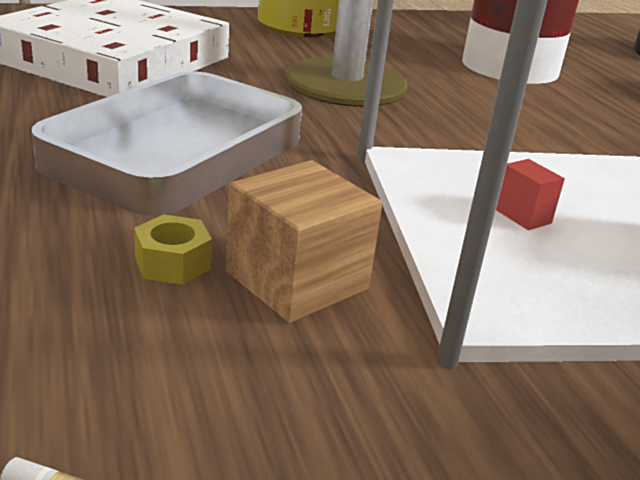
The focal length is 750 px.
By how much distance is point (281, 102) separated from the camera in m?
0.504

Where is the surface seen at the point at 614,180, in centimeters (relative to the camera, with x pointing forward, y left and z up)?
(47.3, -18.5, 3.7)

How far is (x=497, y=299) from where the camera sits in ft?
1.133

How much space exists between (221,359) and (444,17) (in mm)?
626

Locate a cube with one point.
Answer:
(301, 238)

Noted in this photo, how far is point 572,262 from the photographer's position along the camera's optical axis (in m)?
0.381

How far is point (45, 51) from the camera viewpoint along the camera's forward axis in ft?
1.778

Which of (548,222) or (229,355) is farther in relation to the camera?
(548,222)

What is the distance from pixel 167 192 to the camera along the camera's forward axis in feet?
1.294

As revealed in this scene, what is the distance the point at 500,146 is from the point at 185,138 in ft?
0.870

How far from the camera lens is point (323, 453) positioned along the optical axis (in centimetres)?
26.7

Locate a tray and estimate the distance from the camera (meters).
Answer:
(166,140), 0.474 meters

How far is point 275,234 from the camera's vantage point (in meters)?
0.317

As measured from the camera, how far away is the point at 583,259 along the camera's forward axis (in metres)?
0.384

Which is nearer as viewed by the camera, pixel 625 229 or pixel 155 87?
pixel 625 229

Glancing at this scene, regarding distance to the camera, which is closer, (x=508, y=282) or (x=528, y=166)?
(x=508, y=282)

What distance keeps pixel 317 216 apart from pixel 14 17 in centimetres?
38.4

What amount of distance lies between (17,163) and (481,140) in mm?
306

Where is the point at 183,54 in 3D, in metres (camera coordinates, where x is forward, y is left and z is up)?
(0.578, 0.105, 0.142)
